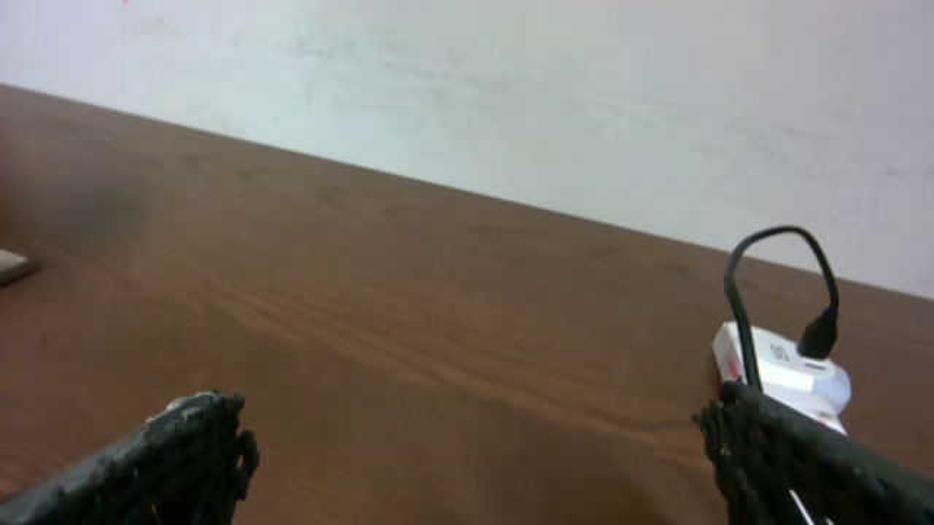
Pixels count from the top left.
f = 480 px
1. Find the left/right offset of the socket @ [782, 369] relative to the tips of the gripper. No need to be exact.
21 cm right, approximately.
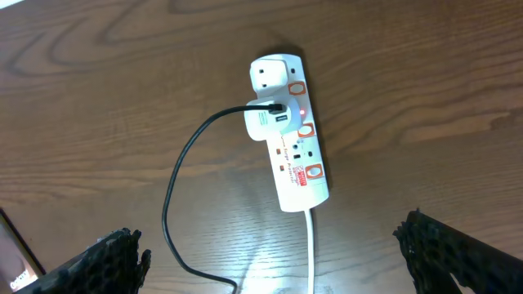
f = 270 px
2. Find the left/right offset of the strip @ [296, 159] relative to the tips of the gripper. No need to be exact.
5 cm right, approximately.
